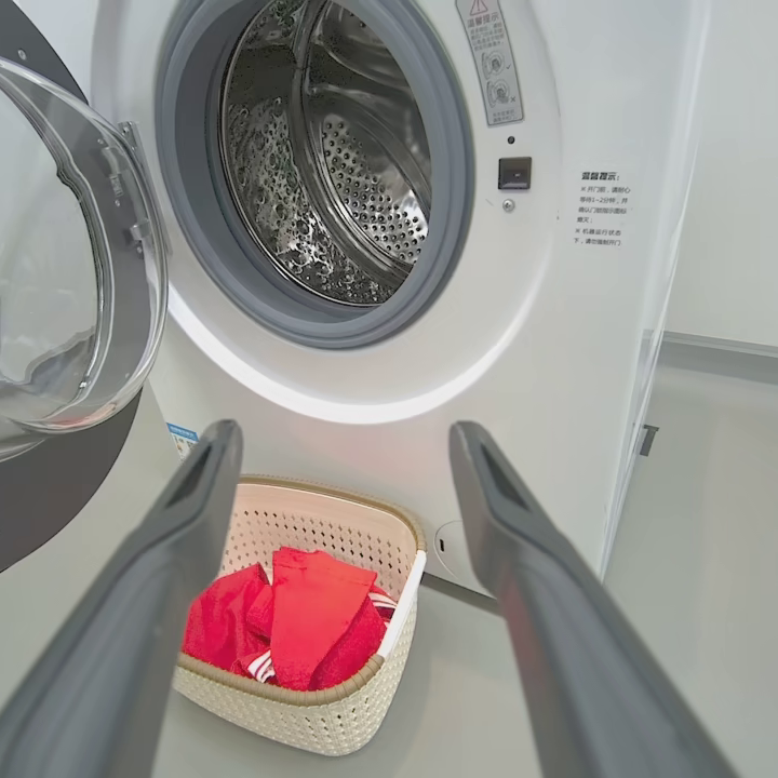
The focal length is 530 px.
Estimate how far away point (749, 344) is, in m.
0.82
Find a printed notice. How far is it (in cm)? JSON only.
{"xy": [605, 187], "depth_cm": 30.7}
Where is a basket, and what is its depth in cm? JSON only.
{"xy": [307, 517], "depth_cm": 58.6}
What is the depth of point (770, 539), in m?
0.60
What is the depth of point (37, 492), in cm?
40.2
